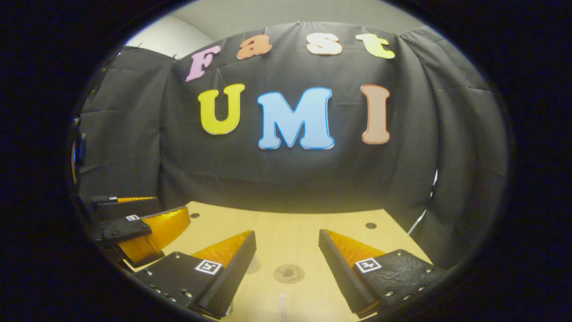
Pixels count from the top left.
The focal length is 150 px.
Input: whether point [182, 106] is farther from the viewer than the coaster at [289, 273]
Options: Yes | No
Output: Yes
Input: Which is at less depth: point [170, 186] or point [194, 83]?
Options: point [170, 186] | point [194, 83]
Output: point [194, 83]
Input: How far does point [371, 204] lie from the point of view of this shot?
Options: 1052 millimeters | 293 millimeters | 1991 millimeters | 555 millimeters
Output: 555 millimeters
